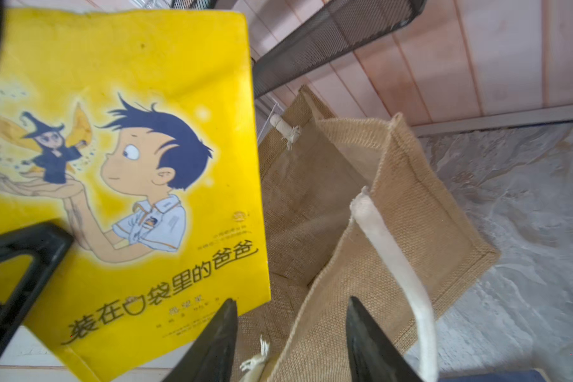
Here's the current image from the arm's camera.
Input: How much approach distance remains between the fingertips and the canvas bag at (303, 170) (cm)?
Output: Roughly 24.3 centimetres
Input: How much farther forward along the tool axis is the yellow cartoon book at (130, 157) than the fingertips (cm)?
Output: Roughly 3.7 centimetres
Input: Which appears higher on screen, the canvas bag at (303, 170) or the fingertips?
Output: The canvas bag at (303, 170)
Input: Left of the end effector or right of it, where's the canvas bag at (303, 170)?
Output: Right
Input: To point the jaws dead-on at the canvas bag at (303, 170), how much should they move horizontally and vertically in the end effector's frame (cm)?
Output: 1.3 centimetres right; 3.6 centimetres down
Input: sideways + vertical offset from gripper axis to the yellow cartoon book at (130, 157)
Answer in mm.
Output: 81 millimetres left; 54 millimetres up
